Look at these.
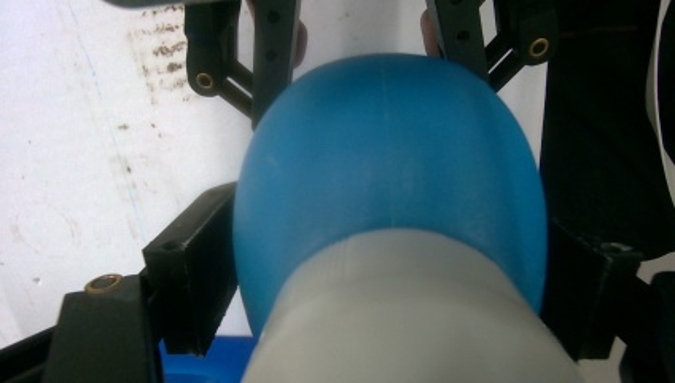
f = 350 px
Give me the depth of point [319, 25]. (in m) 0.215 meters.
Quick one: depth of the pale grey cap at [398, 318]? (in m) 0.045 meters.
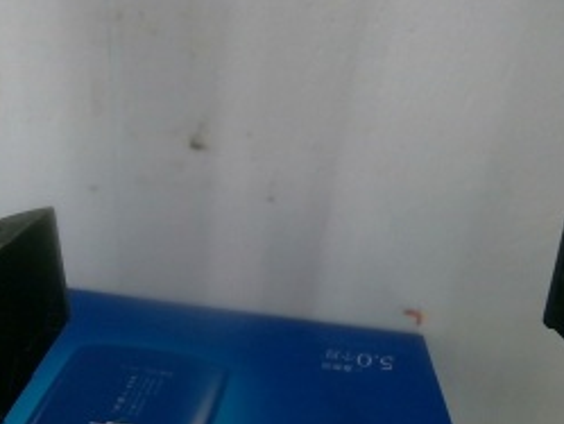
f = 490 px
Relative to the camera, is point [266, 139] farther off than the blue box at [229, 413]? Yep.
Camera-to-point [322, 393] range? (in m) 0.200 meters.
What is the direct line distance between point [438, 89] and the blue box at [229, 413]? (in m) 0.156 meters.
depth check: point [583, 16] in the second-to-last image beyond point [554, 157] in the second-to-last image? Nope.
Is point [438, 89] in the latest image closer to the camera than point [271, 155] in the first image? Nope.
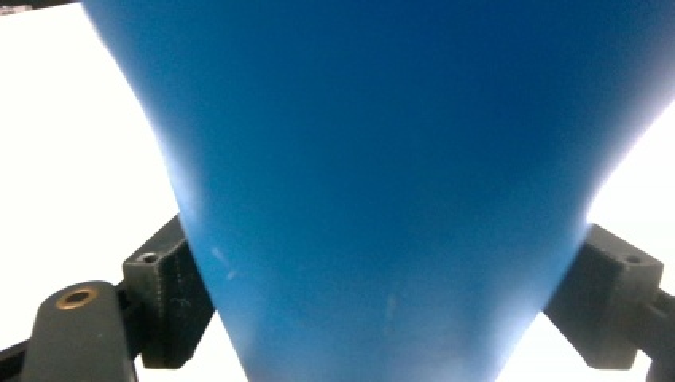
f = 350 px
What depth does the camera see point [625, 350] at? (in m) 0.068 meters.
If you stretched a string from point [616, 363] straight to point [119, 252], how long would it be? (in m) 0.203 meters.
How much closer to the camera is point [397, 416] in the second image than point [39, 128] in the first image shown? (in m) 0.061 meters.
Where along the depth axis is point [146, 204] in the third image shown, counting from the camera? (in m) 0.204 meters.
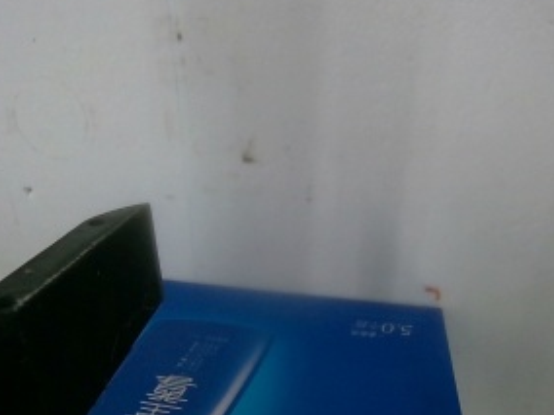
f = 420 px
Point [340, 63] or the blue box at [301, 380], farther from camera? Point [340, 63].
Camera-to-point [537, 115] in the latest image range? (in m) 0.203 meters.
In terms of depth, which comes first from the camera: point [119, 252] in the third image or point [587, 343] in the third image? Point [587, 343] in the third image.
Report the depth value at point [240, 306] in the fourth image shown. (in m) 0.253 meters.
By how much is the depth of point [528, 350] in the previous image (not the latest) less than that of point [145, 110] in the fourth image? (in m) 0.117 meters.
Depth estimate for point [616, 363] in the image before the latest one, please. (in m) 0.069 meters.
